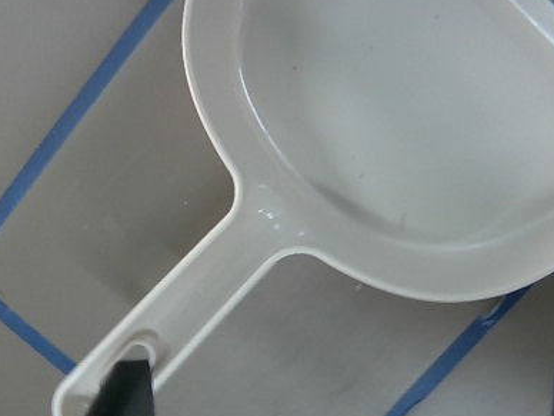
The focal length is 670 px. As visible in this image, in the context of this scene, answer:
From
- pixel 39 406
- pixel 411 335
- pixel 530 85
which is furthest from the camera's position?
pixel 39 406

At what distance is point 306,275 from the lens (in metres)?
0.359

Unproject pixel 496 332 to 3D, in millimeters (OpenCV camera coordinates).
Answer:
(116, 66, 350)

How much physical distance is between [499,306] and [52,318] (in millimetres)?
246

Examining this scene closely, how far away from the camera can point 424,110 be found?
0.335 meters

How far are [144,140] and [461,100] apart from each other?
16.7 centimetres

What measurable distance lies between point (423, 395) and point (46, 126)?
0.823ft

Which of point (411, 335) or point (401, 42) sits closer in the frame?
point (401, 42)

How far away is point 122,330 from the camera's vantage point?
0.967 ft

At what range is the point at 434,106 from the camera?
0.334 m

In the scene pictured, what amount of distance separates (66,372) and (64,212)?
0.092m

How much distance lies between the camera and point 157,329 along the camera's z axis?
299mm

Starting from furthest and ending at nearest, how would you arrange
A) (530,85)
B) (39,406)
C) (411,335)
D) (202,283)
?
(39,406), (411,335), (530,85), (202,283)

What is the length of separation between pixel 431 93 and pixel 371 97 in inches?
1.18

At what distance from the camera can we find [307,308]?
14.22 inches

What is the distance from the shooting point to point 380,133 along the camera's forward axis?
0.340 meters

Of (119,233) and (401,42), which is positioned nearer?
(401,42)

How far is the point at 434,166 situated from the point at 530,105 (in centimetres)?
5.5

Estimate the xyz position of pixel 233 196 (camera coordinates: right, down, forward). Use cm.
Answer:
(-2.3, -0.6, 35.8)

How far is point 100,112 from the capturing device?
36.3 centimetres

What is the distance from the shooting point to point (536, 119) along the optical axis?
0.328 metres

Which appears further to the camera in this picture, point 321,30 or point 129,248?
point 129,248

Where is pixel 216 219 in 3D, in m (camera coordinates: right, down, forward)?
(-0.033, 0.006, 0.361)
